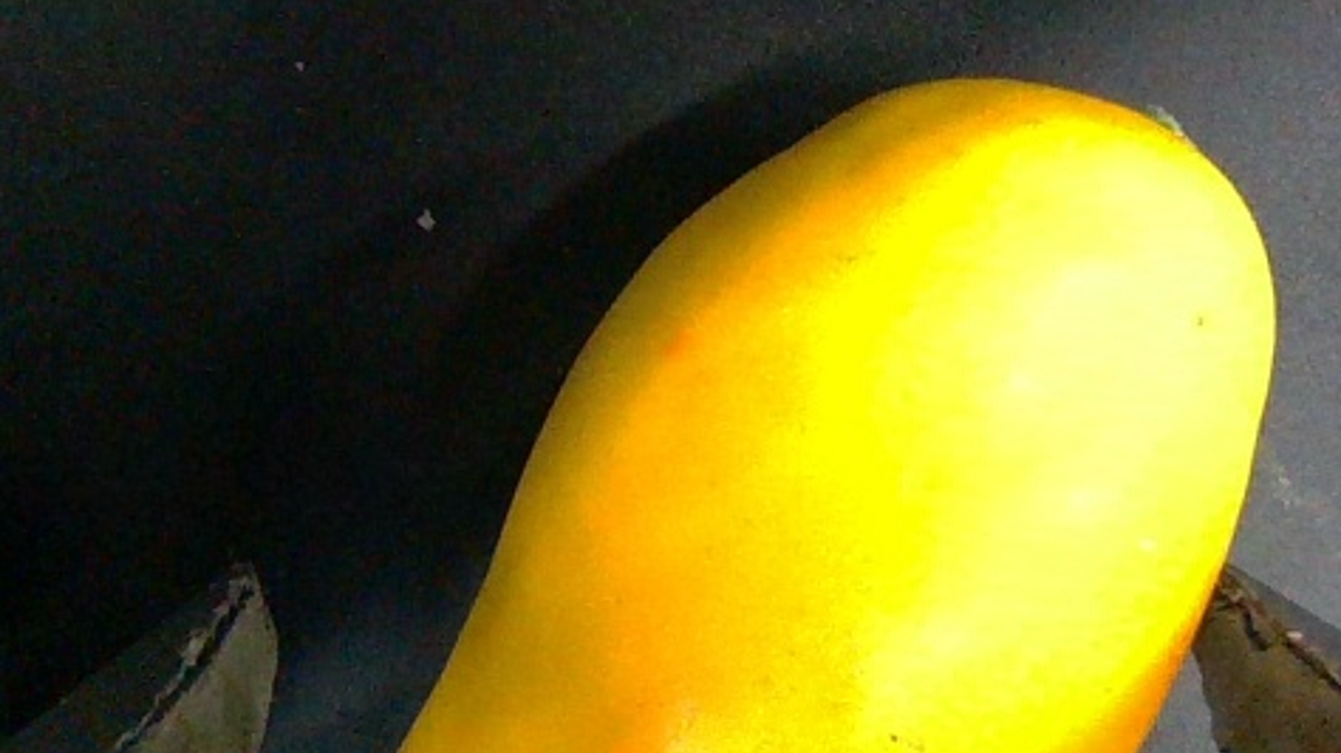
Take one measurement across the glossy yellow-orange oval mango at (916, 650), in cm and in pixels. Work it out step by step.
Real span ≈ 5.7 cm
Edge pixels: (527, 468), (1135, 752)
Apparent span = sqrt((1135 - 527)^2 + (752 - 468)^2) = 671 px
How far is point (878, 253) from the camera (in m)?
0.090
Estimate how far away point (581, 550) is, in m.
0.093
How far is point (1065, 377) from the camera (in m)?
0.087
